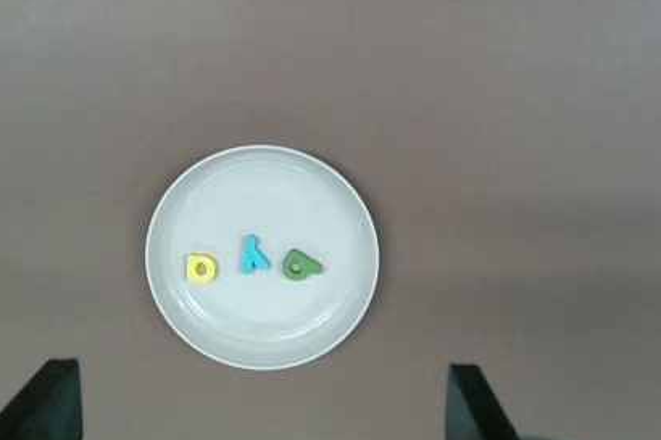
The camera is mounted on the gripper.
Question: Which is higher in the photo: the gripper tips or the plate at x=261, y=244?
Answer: the plate at x=261, y=244

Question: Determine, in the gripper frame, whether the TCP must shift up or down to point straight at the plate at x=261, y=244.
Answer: down

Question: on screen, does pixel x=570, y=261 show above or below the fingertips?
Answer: above

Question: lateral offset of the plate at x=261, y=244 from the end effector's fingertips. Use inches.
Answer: 1.1 in to the left

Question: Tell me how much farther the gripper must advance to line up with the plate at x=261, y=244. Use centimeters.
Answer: 38.0 cm

